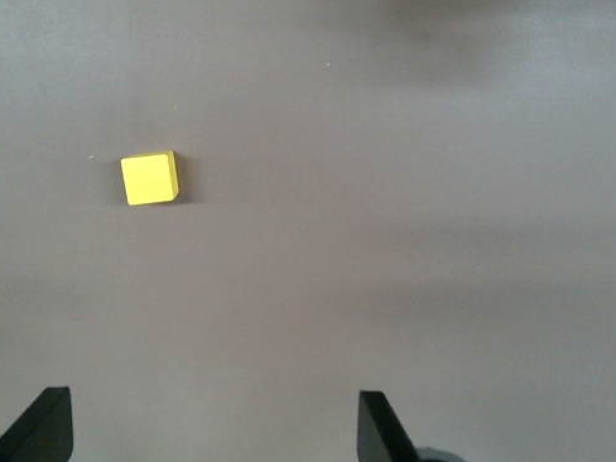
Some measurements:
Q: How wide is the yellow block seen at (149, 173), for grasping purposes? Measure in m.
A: around 0.055 m
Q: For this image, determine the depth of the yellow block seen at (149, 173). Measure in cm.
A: around 51.7 cm
